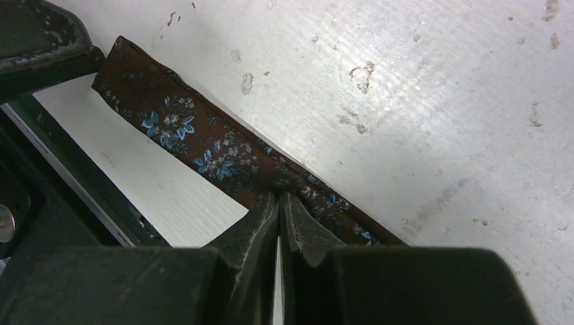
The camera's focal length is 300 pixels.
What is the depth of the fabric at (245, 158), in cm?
15.9
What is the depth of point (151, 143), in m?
0.182
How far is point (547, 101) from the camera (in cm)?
11.8
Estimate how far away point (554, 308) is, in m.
0.123
